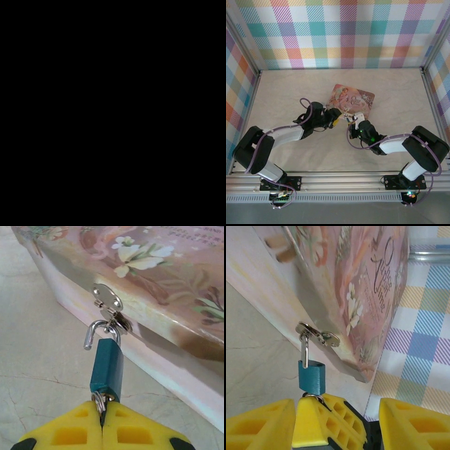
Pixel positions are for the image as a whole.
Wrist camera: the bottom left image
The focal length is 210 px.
The move that takes the tool tip to the pink tin at 182,275, in its own frame, is 4 cm to the right, 5 cm up and 3 cm forward.
To be level with the small blue padlock at 107,364, the gripper must still advance 1 cm.
In end-effector coordinates, the vertical delta from the gripper's pointing axis to the small blue padlock at 107,364 is 2 cm up.
